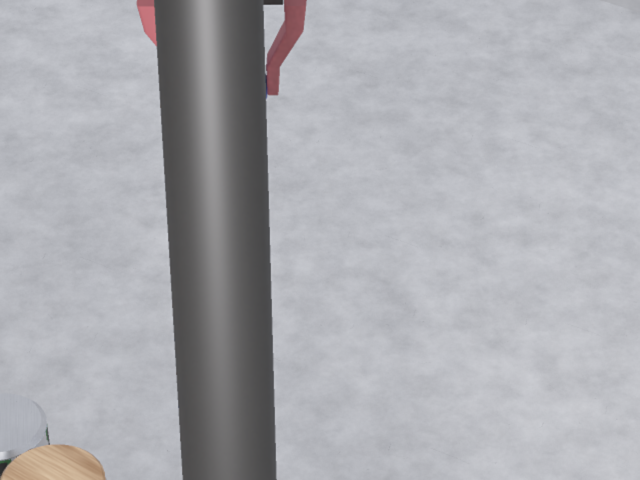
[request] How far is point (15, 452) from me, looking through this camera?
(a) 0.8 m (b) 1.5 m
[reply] (b)
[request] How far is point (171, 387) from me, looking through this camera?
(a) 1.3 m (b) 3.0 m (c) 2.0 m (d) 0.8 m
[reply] (b)
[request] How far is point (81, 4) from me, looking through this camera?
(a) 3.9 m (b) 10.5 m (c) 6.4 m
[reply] (a)
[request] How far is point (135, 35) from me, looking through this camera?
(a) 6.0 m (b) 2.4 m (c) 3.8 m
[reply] (c)
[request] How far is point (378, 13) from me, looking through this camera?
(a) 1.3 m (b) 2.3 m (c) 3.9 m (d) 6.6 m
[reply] (c)
